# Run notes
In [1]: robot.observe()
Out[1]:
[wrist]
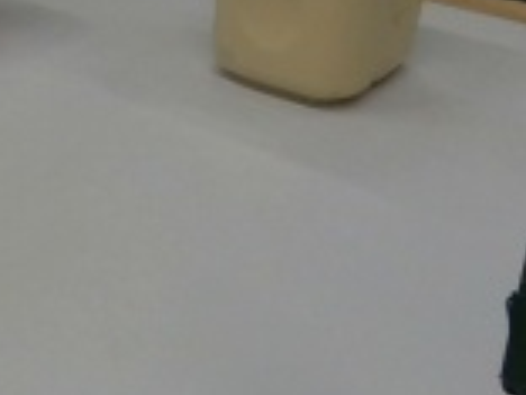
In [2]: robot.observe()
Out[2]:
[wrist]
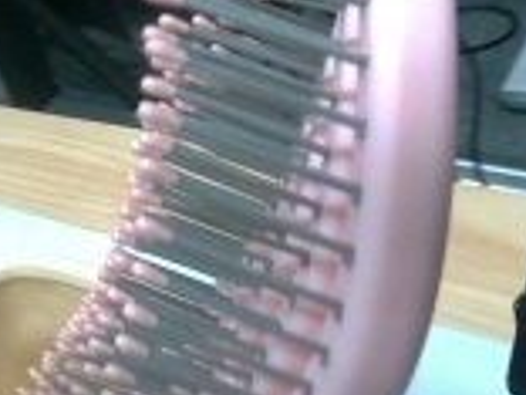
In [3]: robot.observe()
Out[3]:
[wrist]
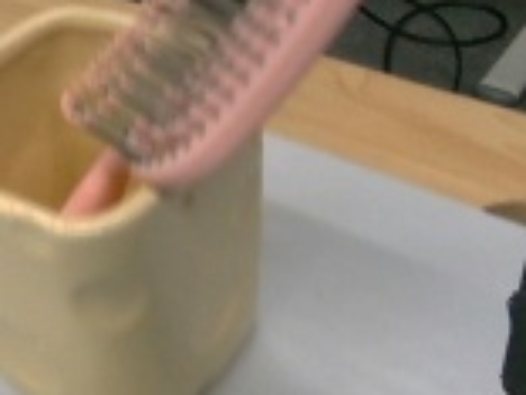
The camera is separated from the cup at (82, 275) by 6 inches.
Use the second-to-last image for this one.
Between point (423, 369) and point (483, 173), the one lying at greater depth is point (483, 173).
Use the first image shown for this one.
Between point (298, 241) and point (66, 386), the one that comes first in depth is point (66, 386).
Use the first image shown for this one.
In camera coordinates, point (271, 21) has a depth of 13 inches.
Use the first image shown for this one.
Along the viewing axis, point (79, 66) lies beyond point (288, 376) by 7 inches.
